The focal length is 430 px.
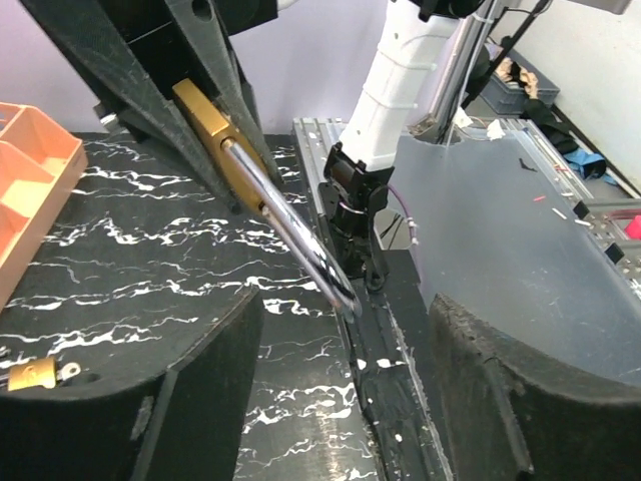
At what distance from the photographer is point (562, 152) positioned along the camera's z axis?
2.359 metres

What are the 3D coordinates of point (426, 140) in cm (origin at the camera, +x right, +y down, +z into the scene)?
(22.0, -20.6, 88.8)

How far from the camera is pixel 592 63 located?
2427 mm

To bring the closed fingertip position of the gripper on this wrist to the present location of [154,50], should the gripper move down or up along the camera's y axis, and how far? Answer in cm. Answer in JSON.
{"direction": "up", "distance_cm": 10.9}

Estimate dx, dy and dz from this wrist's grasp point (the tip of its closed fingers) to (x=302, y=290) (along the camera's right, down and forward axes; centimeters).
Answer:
(-3.0, 4.8, 44.2)

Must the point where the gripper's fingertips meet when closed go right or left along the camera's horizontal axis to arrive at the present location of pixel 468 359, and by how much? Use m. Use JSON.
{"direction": "right", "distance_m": 0.024}

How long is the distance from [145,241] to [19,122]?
0.762ft

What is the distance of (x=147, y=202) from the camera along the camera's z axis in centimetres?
65.6

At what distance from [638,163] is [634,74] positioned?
474 mm

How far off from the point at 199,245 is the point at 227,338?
53.4 cm

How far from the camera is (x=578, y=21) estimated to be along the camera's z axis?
249.7 cm

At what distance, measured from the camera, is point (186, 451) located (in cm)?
7.9

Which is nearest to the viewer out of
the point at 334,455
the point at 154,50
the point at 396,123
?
the point at 154,50

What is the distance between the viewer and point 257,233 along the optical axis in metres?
0.646

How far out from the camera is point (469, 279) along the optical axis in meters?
0.650

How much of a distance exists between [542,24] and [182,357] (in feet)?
11.082

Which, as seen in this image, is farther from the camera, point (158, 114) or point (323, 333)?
point (323, 333)

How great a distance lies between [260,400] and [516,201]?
23.32 inches

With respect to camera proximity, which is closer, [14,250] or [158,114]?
[158,114]

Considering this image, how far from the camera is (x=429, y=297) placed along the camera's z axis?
614 mm

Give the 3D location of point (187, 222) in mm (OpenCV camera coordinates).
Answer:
(-191, -25, 641)

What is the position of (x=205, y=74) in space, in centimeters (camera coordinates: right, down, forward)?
(-5.0, -7.3, 19.4)

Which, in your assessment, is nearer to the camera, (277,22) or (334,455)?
(334,455)

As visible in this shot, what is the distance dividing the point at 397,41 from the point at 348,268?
11.92 inches

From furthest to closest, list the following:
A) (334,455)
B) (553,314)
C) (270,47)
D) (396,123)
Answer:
(270,47) > (553,314) > (396,123) > (334,455)

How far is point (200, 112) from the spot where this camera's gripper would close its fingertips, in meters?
0.097

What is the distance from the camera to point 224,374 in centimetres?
10.1
